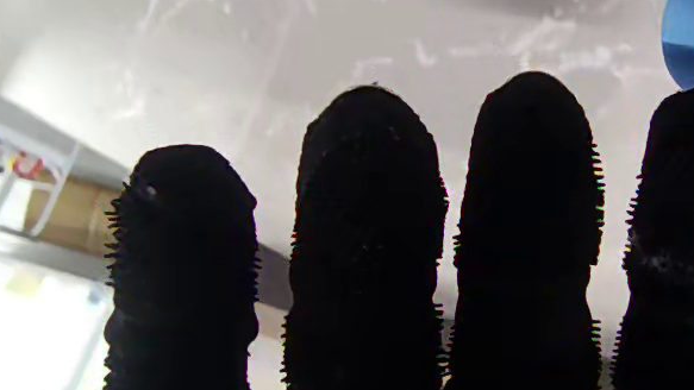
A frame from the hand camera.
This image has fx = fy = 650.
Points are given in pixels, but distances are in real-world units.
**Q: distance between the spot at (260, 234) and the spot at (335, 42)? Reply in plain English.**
That's roughly 13.5 inches.

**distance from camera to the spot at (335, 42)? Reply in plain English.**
Looks like 6.9 inches.

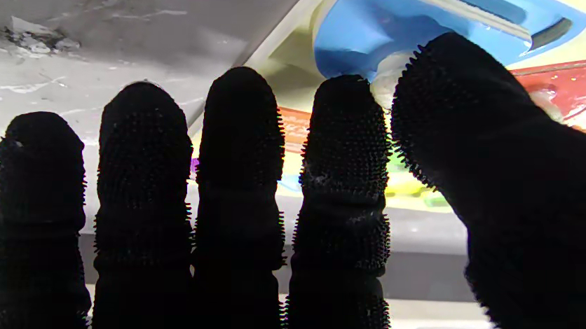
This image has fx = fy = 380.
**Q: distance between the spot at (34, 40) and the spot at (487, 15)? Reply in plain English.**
That's roughly 4.2 inches.

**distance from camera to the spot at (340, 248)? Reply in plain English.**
Looks like 3.9 inches.

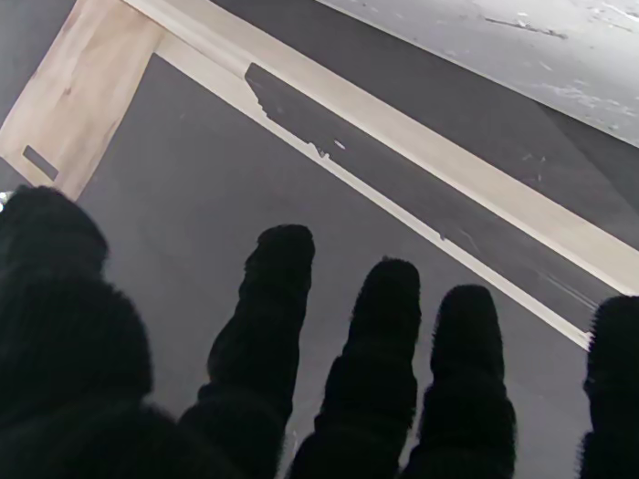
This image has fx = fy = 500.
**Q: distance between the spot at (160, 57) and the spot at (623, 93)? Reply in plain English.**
That's roughly 21.3 inches.

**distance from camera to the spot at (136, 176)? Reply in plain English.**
Looks like 25.3 inches.

